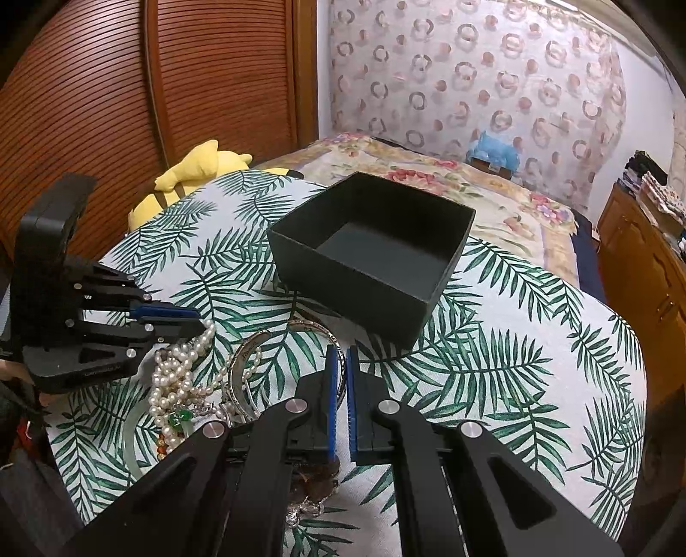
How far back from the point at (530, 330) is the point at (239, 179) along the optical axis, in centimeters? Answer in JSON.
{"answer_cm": 20.9}
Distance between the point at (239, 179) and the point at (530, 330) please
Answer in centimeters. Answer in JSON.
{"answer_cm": 45.7}
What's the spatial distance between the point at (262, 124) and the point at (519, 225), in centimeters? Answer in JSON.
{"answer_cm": 118.4}
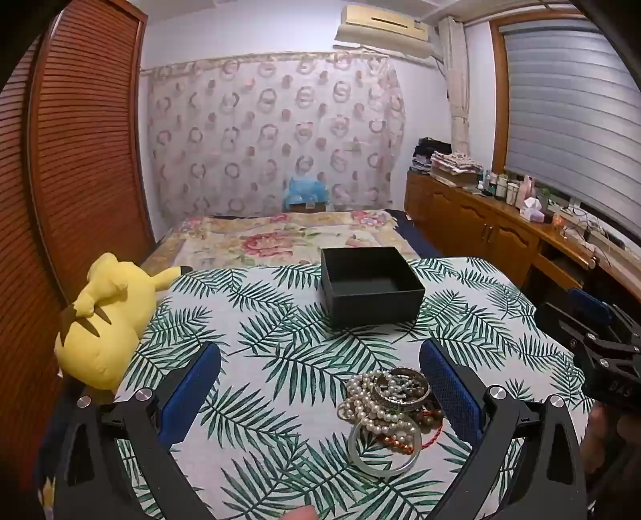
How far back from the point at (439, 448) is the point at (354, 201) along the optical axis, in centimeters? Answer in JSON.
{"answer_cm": 209.1}
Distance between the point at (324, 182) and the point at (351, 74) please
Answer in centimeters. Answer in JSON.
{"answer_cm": 107.7}
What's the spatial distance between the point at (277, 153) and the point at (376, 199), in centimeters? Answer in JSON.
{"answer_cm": 100.6}
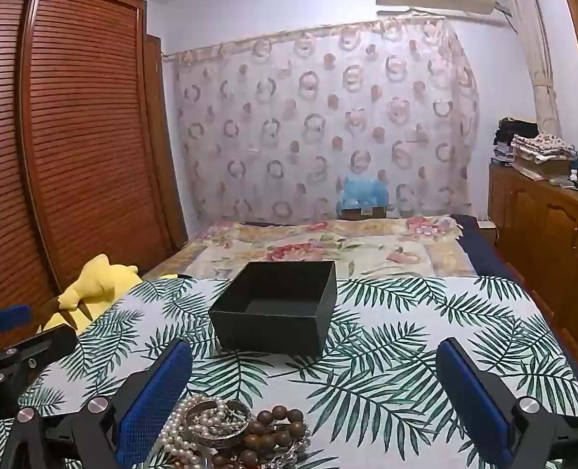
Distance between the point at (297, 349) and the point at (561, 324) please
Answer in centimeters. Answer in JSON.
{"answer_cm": 151.0}
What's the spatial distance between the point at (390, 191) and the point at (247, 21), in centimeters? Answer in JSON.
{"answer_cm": 178.2}
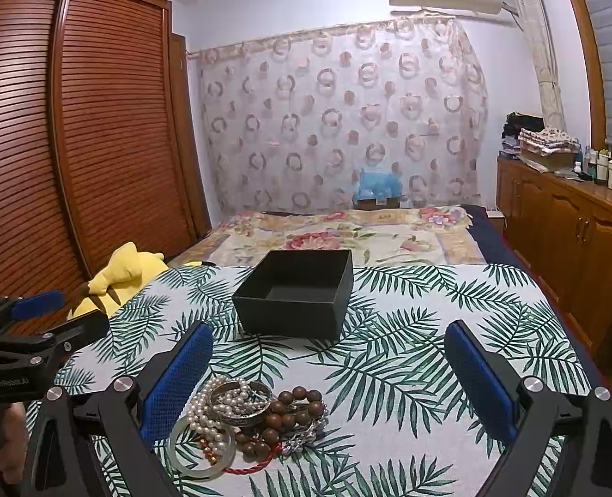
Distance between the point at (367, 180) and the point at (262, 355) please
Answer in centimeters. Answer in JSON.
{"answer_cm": 199.3}
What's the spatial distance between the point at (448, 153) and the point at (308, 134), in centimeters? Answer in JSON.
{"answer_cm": 109.6}
